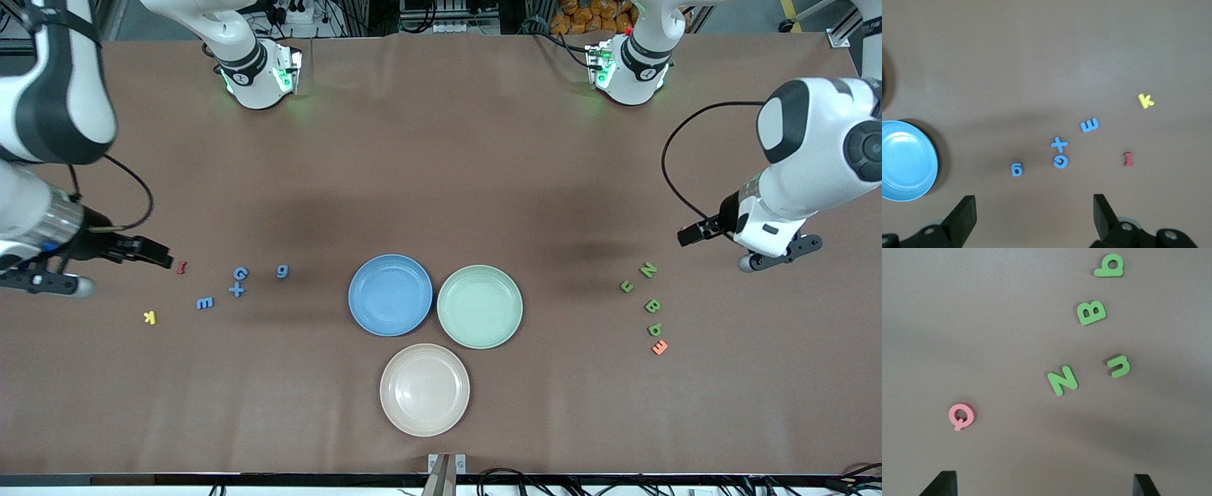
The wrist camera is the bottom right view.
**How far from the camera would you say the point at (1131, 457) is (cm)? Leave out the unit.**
39.7

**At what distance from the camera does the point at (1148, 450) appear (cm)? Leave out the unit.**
39.3

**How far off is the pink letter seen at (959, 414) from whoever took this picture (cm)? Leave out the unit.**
40.4

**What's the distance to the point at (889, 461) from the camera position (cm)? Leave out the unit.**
43.0

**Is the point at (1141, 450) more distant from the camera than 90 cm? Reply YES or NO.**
NO.

